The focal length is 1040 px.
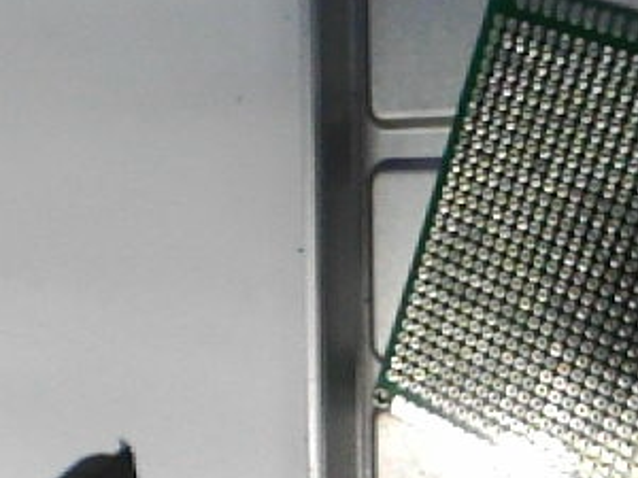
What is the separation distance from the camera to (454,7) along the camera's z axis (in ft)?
0.601

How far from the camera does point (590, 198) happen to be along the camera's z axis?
0.168m

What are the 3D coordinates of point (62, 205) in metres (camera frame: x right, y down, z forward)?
(-0.059, -0.008, 0.250)

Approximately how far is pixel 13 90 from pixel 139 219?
51 millimetres

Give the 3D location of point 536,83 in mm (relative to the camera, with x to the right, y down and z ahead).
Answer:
(37, -26, 173)

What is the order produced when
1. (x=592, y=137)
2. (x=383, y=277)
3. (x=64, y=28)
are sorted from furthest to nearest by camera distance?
1. (x=64, y=28)
2. (x=383, y=277)
3. (x=592, y=137)

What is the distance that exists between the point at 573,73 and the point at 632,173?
2.0 centimetres

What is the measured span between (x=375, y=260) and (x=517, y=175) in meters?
0.034

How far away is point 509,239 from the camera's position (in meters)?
0.177

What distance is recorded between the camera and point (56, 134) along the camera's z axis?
0.250m

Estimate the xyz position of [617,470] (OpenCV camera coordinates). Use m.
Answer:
(0.049, 0.038, 0.168)

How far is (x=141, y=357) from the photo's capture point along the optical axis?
0.777ft

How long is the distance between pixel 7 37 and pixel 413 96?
0.382 feet

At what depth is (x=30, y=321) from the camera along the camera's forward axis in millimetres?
259

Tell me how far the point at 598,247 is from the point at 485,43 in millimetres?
41

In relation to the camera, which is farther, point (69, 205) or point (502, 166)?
point (69, 205)

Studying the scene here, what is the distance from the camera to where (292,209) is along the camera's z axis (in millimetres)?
209

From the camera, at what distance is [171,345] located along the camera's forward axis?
0.231 metres

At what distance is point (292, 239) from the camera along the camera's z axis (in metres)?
0.209

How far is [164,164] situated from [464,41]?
0.255ft

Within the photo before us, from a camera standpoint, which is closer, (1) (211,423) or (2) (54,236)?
(1) (211,423)

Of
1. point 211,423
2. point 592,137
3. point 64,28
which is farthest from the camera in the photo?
point 64,28

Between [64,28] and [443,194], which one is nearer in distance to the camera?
[443,194]
